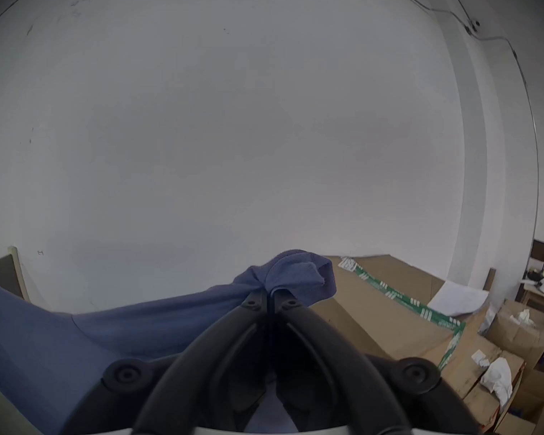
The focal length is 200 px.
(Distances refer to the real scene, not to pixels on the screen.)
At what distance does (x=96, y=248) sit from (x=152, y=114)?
585 millimetres

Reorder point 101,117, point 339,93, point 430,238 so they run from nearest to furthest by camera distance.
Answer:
point 101,117, point 339,93, point 430,238

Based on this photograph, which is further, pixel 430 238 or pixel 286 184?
pixel 430 238

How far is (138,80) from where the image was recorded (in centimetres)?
56.7

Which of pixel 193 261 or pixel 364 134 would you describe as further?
pixel 364 134

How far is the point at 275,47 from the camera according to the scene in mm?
670

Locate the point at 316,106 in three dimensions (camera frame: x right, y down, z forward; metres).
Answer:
(0.187, -0.459, 0.758)

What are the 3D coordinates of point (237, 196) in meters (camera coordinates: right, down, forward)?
(-0.129, -0.079, 0.746)

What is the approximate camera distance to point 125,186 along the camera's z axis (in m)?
0.633

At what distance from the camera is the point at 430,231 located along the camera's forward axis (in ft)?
3.512

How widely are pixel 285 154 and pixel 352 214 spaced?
1.334ft

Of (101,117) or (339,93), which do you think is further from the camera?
(339,93)

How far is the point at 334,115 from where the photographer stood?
0.783 meters

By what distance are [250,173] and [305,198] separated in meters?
0.244

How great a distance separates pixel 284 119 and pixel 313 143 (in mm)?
153

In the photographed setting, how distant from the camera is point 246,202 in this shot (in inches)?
29.88

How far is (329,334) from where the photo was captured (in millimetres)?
66

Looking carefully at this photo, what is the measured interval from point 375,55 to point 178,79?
1.003 metres

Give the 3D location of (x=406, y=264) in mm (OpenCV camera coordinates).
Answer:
(641, 231, 829)

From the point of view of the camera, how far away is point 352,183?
858 millimetres

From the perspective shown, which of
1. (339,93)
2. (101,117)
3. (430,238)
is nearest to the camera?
(101,117)

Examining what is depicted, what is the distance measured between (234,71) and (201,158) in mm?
376

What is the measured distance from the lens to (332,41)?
716mm
